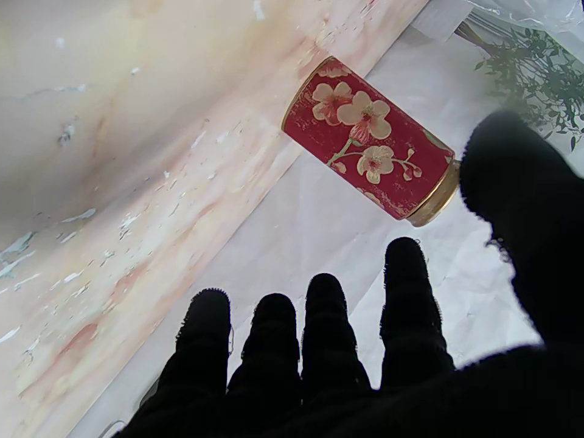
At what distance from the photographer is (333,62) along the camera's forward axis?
13.05 inches

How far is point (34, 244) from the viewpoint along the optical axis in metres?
0.15

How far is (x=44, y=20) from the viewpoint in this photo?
0.09 metres

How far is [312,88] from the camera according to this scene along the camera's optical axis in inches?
12.57

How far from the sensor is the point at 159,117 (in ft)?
0.54

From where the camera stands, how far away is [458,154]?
2.185 ft

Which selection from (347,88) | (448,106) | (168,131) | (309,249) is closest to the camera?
(168,131)

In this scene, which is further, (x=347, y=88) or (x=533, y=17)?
(x=533, y=17)

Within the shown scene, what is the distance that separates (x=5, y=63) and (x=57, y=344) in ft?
0.72

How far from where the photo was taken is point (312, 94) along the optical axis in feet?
1.05

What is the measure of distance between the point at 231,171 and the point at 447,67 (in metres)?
0.65

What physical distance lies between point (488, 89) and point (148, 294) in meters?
0.79

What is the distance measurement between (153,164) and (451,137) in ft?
2.15

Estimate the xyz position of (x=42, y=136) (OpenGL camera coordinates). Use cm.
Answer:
(-8.3, 2.7, -11.4)

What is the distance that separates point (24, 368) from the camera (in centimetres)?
22.0

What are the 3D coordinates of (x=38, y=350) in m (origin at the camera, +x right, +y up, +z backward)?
(-0.163, -0.084, -0.221)

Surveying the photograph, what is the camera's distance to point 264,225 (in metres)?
0.59

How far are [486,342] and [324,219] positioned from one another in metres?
0.34

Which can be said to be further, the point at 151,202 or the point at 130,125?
the point at 151,202

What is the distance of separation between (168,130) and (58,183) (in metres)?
0.06

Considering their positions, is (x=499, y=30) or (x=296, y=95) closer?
(x=296, y=95)

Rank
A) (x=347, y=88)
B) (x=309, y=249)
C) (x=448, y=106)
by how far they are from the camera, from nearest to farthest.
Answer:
(x=347, y=88), (x=309, y=249), (x=448, y=106)

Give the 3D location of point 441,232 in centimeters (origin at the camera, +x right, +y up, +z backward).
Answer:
(28.0, -2.4, -60.9)
